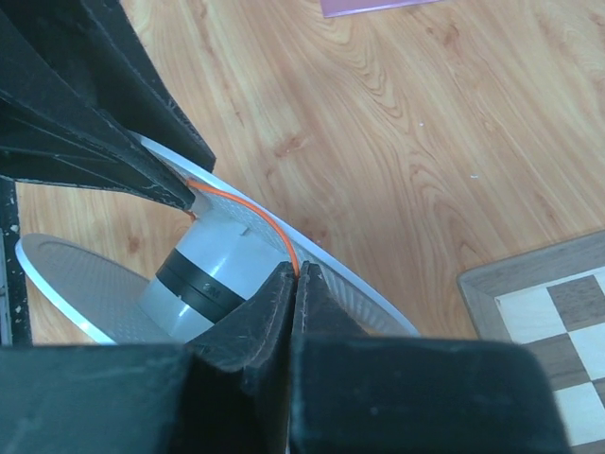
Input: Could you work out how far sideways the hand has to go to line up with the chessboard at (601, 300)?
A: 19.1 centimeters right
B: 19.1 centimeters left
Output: A
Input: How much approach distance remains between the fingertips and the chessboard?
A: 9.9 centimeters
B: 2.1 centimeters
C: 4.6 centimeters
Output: C
